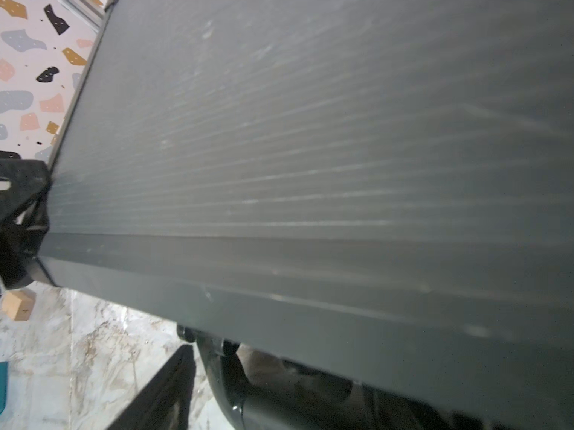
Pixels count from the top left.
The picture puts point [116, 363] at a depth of 21.7 cm.
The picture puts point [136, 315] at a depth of 22.2 cm.
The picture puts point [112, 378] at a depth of 21.4 cm.
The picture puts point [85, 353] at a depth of 24.4 cm.
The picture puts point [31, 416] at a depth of 26.1 cm.
